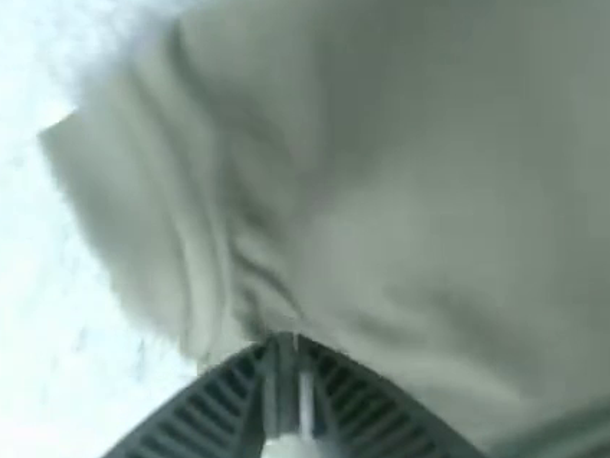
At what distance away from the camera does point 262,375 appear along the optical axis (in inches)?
4.70

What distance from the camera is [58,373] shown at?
188 millimetres

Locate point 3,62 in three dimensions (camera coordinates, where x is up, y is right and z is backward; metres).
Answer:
(0.041, -0.073, -0.163)

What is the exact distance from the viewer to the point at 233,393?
0.112 meters

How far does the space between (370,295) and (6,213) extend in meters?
0.098

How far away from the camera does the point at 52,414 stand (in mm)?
192

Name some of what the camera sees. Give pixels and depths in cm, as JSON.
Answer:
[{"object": "dark olive shirt", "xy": [451, 180], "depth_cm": 16.0}]

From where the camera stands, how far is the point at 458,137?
6.47 inches

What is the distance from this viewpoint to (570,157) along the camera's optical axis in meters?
0.164

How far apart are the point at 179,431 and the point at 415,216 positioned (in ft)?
0.268

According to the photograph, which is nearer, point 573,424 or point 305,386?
point 305,386

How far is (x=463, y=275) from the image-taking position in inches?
6.38

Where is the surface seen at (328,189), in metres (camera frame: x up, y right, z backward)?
(0.010, 0.006, -0.159)

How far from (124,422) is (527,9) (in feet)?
0.513

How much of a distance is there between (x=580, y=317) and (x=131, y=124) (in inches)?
4.89

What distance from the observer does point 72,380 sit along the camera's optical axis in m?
0.189

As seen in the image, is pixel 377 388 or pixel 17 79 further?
pixel 17 79
